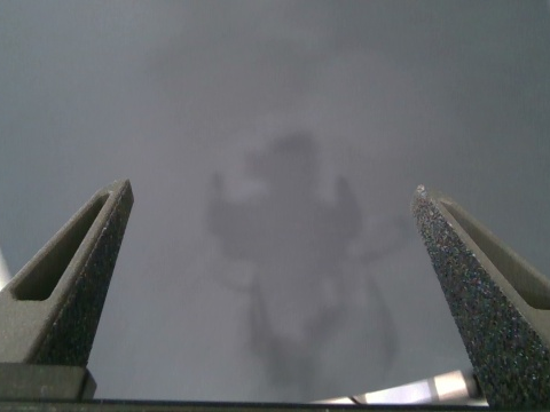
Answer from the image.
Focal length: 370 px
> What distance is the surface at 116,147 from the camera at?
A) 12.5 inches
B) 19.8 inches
A
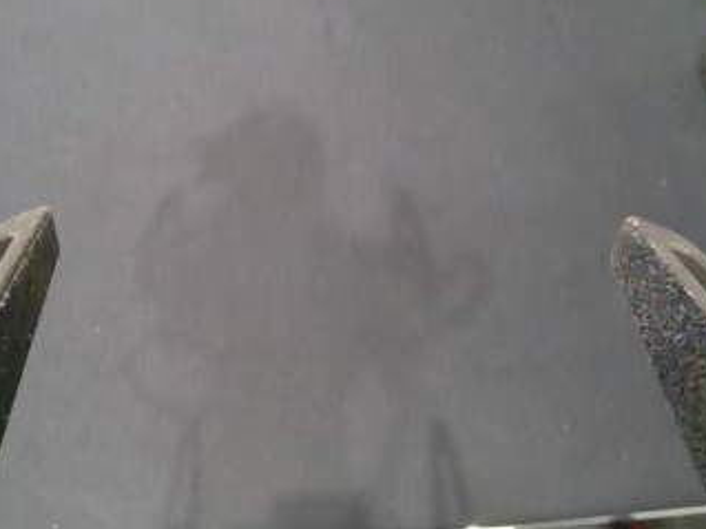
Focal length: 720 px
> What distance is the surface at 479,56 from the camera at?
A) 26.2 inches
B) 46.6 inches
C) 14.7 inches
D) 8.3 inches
C
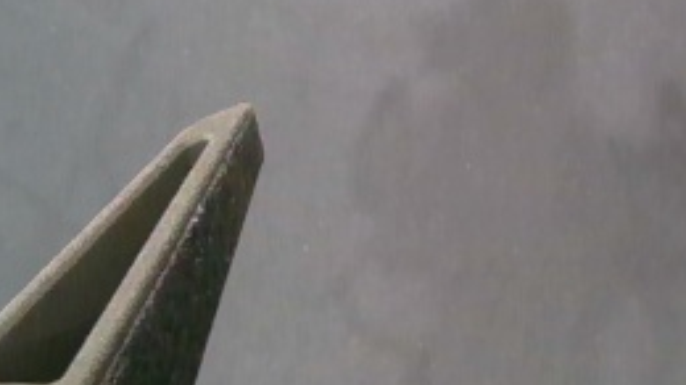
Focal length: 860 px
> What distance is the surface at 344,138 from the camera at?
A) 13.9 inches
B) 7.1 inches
A
